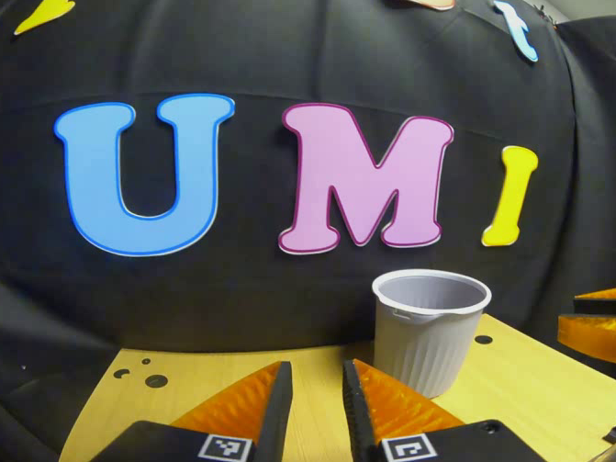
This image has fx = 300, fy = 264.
viewer distance to the spot at pixel <184, 325> = 505 millimeters
depth of the spot at pixel <532, 243> = 586 millimeters
distance the spot at pixel <184, 325> to the spot at pixel <481, 39> = 930 millimeters
farther of the spot at pixel <360, 419> and the spot at pixel <481, 39> = the spot at pixel <481, 39>
the spot at pixel <135, 271> ↔ the spot at pixel <237, 208> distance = 226 millimeters
the spot at pixel <202, 29> distance from viewpoint = 357 millimeters
